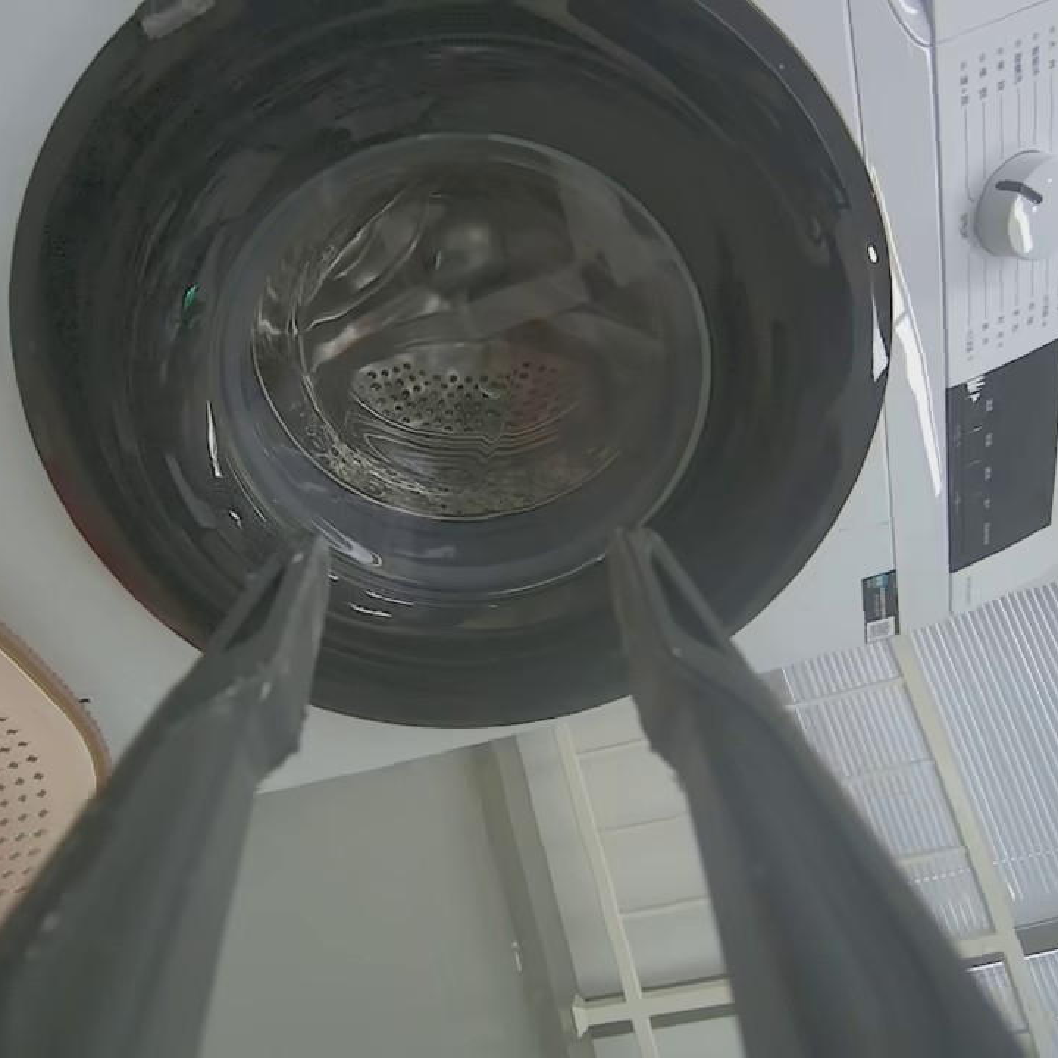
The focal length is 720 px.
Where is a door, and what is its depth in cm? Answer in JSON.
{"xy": [457, 90], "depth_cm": 35.6}
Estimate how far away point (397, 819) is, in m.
1.30
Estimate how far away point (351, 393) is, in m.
0.51
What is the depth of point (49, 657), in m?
0.57
